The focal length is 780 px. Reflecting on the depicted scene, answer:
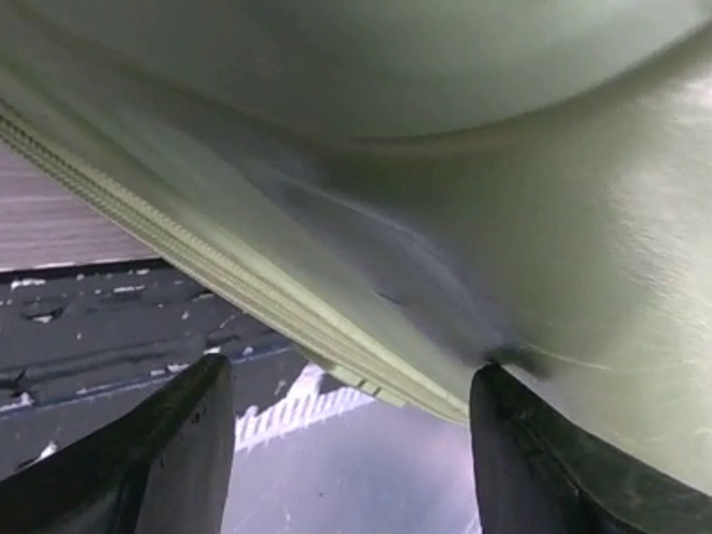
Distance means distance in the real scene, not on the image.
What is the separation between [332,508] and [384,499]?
93mm

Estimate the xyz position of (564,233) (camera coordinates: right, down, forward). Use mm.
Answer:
(25, -4, 92)

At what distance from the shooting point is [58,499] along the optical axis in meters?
0.074

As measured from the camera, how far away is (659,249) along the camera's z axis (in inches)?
3.79

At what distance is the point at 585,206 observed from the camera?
87 mm

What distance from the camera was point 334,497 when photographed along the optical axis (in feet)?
1.989

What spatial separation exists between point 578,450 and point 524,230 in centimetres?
2.7

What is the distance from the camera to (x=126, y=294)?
347mm

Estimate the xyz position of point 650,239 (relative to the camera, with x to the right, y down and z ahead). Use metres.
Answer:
(0.036, -0.003, 0.094)

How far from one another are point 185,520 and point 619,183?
0.069m

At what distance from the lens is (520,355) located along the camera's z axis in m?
0.128

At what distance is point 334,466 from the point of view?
583 millimetres

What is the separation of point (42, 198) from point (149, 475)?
234 millimetres

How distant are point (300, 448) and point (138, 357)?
0.620 feet

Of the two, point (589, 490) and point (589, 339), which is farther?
point (589, 339)

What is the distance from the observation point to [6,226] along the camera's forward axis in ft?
0.937

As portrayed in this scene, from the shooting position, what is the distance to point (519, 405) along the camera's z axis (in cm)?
10.8

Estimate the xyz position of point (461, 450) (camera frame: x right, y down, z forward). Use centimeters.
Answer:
(11.0, 19.0, 79.9)

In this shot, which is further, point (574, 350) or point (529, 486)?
point (574, 350)

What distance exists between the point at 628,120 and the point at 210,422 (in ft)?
0.245
